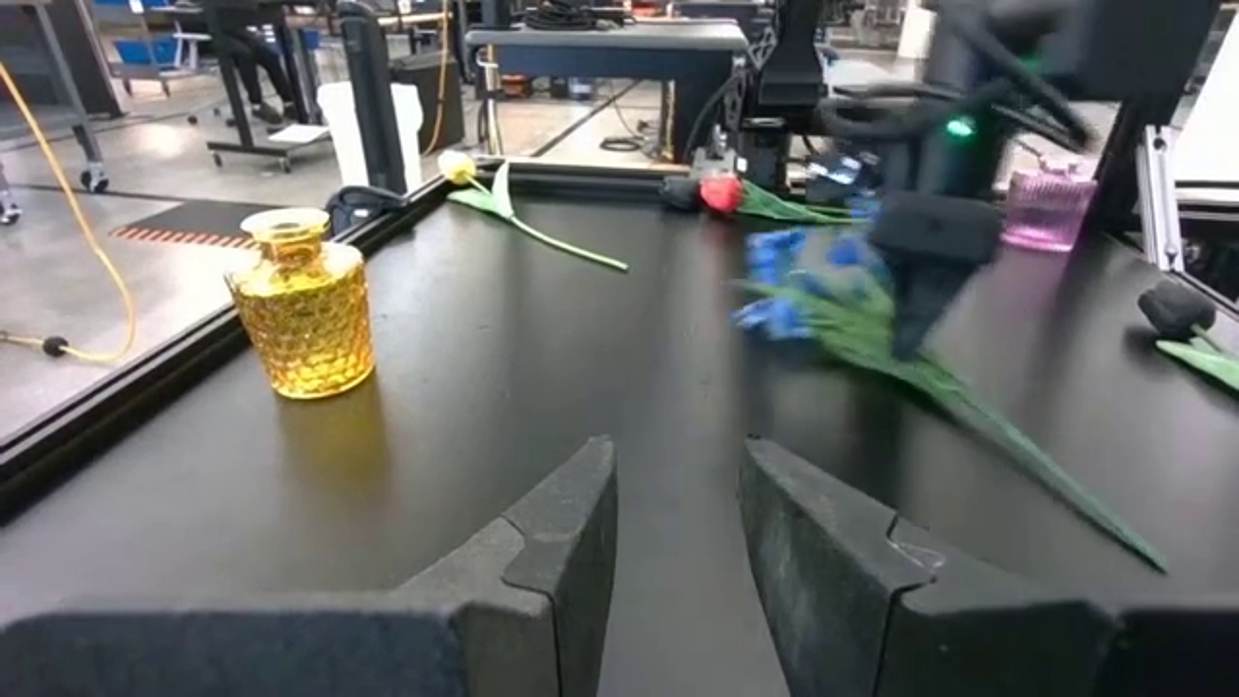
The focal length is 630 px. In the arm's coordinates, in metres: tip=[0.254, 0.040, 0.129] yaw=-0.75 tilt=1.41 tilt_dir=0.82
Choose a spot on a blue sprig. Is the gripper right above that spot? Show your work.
Blue sprig: pixel (833, 320)
Going straight down, the gripper lands: below the image
Offset right in the image ≈ 0.128 m
Offset up in the image ≈ 0.286 m
Image right, in the arm's axes = (cos(yaw), sin(yaw)) = (cos(-0.75), sin(-0.75)) = (0.732, -0.682)
Image up, in the arm's axes = (-sin(yaw), cos(yaw)) = (0.682, 0.732)
Move = offset right × image right + offset up × image up = 0.128 × (0.732, -0.682) + 0.286 × (0.682, 0.732) = (0.289, 0.122) m
New position = tip + move = (0.254, 0.040) + (0.289, 0.122) = (0.543, 0.162) m
Distance to move = √(0.289² + 0.122²) = 0.314 m
Lined up (within 0.02 m)? 0.314 ≥ 0.02, so no
